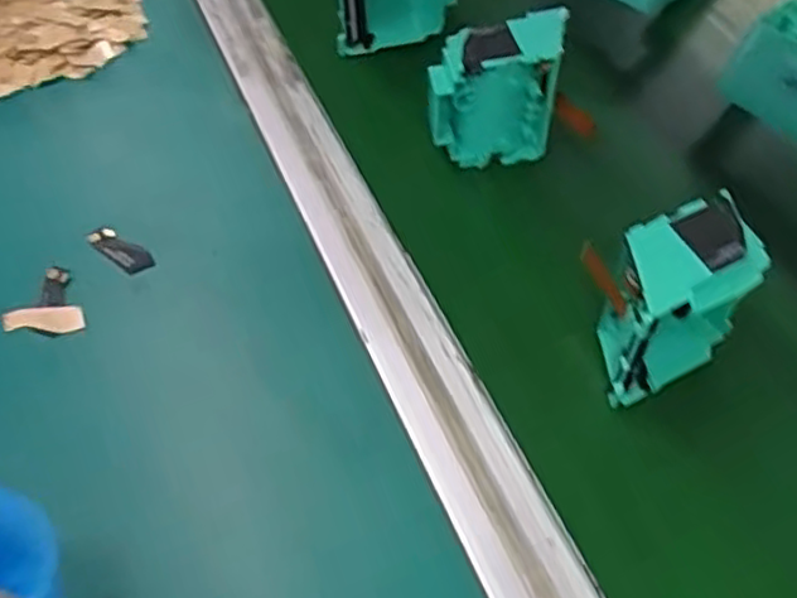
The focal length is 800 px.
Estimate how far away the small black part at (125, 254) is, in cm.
40.4
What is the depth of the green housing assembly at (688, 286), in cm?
35.1
